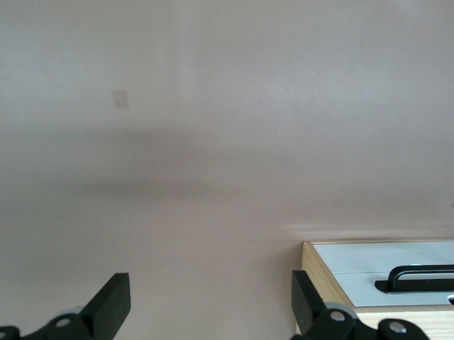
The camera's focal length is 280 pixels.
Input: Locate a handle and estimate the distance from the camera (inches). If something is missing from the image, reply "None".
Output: (x=425, y=269), 16.0in
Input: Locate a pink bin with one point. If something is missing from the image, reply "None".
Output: None
